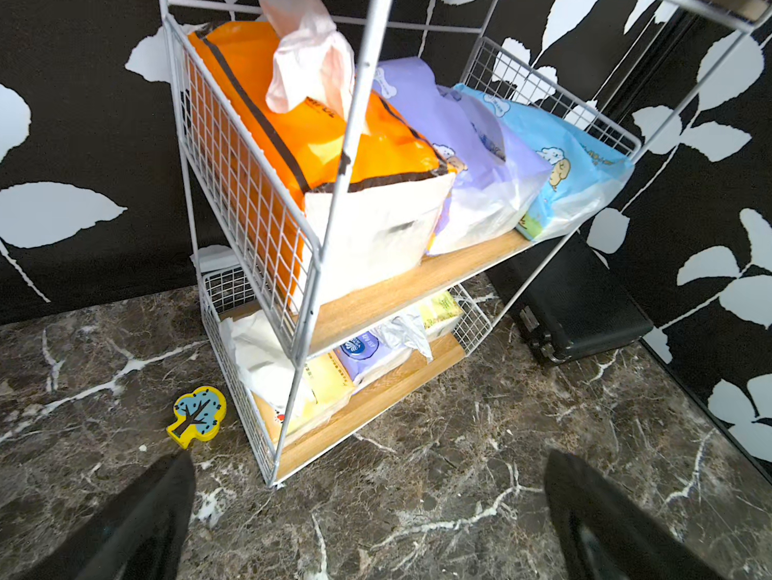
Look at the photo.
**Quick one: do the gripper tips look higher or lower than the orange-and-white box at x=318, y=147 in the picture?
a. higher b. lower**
b

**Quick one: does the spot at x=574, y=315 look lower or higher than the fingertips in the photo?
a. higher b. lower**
a

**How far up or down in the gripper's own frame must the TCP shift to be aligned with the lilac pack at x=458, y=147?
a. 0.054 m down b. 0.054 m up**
b

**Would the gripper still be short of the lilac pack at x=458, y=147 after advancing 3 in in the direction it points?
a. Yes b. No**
a

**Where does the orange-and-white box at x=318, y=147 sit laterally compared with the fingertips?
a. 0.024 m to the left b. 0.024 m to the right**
a

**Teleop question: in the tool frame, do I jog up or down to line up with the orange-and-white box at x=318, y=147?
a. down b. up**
b

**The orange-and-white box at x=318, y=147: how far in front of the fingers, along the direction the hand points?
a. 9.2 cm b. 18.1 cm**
a

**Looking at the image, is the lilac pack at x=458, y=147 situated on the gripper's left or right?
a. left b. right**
b

